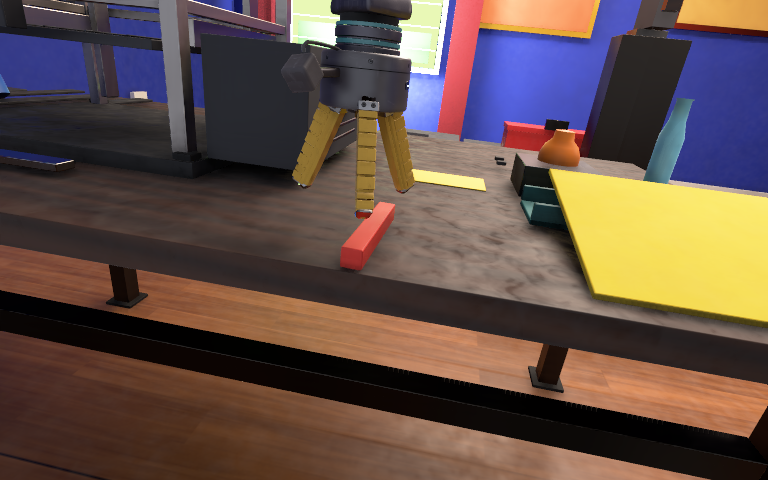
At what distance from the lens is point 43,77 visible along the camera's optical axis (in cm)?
270.7

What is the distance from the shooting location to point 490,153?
1107 millimetres

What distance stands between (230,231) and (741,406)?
1752mm

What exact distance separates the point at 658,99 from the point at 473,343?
2.125 m

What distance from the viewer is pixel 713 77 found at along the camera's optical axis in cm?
423.3

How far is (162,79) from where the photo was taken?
12.453 feet

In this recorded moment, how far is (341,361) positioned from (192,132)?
40.3 centimetres

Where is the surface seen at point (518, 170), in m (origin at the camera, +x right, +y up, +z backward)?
(0.245, 0.126, -0.757)

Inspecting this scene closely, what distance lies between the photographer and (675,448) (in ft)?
1.561

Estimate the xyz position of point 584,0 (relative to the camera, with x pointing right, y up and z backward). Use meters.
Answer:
(1.983, 2.369, -4.117)

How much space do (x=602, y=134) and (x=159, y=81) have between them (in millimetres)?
3685

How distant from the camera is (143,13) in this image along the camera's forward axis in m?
0.935

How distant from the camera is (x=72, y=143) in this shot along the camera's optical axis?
64.2 centimetres

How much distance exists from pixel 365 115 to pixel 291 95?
25.3cm

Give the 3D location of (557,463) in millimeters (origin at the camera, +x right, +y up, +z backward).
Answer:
(462, -595, -1108)

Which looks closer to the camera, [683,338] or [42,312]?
[683,338]

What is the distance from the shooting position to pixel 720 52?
414.8 cm

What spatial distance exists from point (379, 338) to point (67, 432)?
0.928 meters

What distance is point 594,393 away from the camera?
1.379 meters

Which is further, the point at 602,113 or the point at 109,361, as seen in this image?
the point at 602,113

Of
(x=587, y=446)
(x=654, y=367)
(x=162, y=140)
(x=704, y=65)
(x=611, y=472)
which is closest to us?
(x=587, y=446)

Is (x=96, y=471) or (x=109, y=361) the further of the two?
(x=109, y=361)

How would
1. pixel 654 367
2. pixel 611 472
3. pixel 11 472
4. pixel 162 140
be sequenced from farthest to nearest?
pixel 654 367 → pixel 611 472 → pixel 11 472 → pixel 162 140
